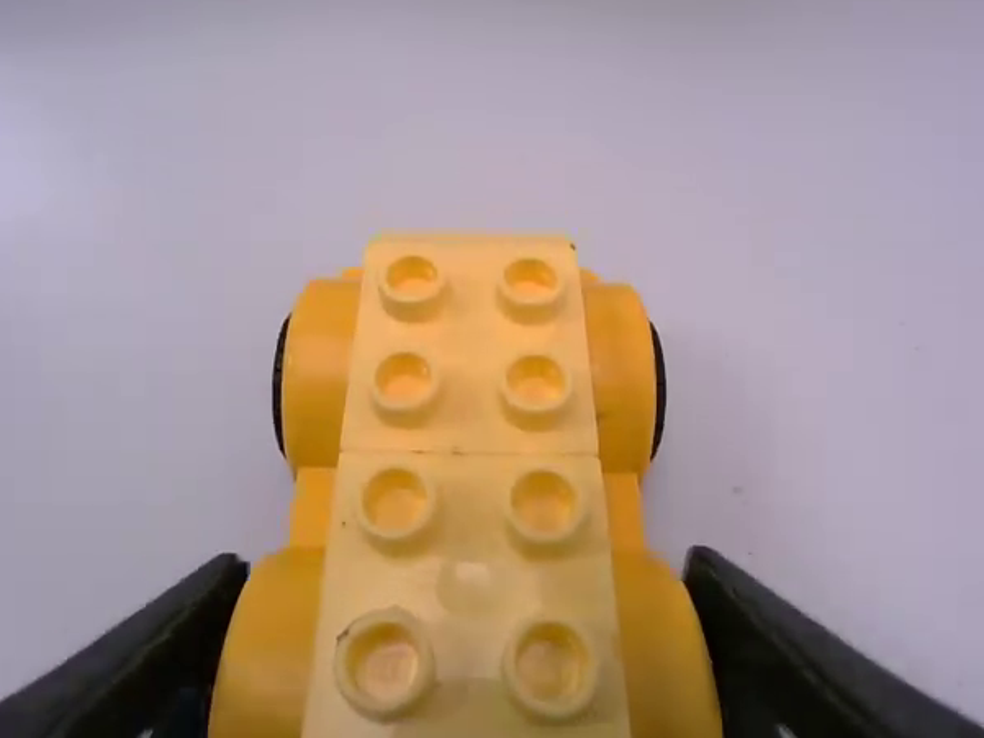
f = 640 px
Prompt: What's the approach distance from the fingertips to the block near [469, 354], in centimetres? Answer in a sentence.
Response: For the fingertips to be even with the block near [469, 354], the arm must advance 0.6 cm.

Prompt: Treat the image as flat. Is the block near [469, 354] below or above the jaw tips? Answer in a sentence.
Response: The block near [469, 354] appears above the jaw tips in the image.

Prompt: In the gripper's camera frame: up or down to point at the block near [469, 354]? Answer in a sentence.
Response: Going by the hand-eye camera, the hand must shift toward the block near [469, 354] up.

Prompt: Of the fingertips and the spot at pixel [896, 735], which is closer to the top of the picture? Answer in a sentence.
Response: The fingertips are closer to the top edge than the spot at pixel [896, 735].

